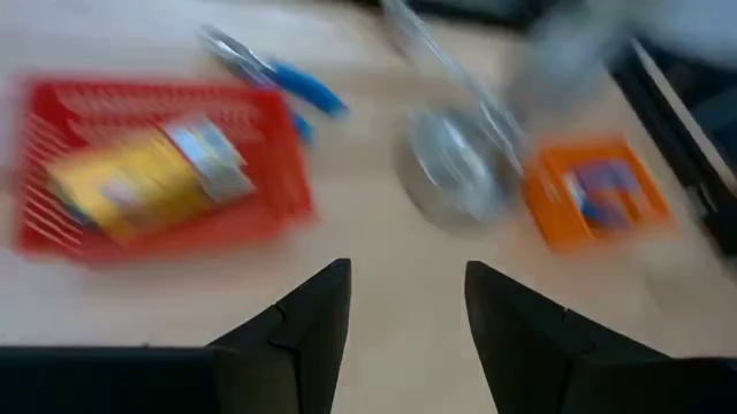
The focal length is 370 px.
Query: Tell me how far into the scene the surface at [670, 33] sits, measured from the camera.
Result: That's 236 millimeters.
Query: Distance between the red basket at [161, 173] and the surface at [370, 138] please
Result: About 195 millimeters apart.
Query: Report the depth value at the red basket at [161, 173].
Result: Around 226 millimeters.
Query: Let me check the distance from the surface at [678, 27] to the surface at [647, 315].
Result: Around 312 millimeters.
